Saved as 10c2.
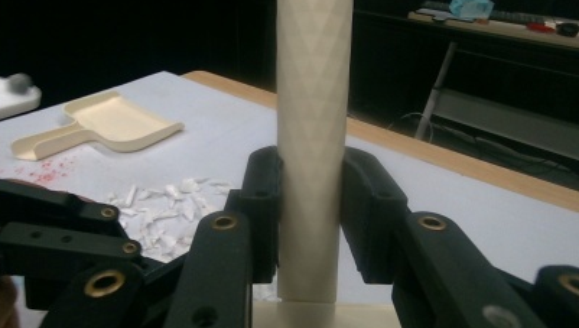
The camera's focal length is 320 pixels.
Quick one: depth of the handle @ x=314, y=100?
9 cm.
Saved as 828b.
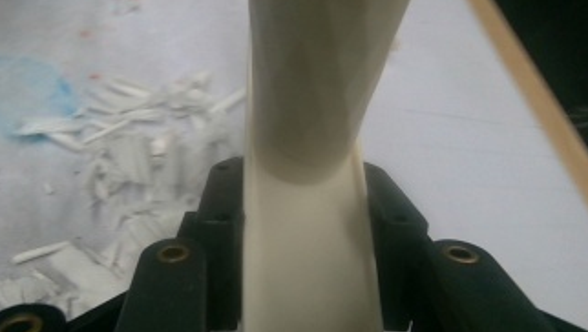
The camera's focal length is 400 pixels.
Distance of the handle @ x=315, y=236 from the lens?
9 cm.
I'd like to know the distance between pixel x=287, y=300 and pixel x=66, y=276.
11 cm.
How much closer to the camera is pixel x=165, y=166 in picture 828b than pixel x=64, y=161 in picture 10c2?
21 cm.
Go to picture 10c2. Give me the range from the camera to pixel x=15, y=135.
42 cm.
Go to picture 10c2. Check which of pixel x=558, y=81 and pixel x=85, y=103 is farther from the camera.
Pixel x=558, y=81.
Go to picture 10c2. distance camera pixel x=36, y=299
14 cm.
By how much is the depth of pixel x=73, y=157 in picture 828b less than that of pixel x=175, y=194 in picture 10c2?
19 cm.
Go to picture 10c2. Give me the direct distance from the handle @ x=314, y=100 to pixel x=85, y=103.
53 cm.
